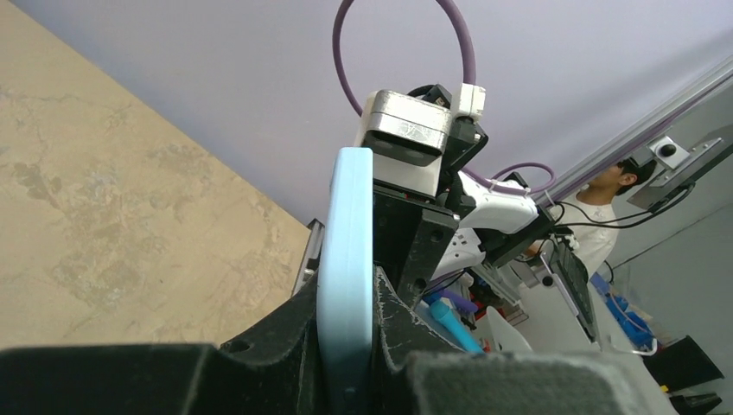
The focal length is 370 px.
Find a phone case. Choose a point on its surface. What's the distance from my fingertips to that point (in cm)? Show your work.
Where the fingertips would meet: at (352, 271), depth ≈ 14.8 cm
Phone case: at (346, 260), depth ≈ 8.9 cm
Forward = object depth - fingertip depth = 8.9 - 14.8 = -5.9 cm
Right of the fingertips ≈ 0.2 cm
Down from the fingertips ≈ -1.2 cm
Distance = √(forward² + right² + down²) = √((-5.9)² + 0.2² + (-1.2)²) = 6.0 cm
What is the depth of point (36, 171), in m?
0.473
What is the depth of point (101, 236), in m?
0.482
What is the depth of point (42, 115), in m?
0.527
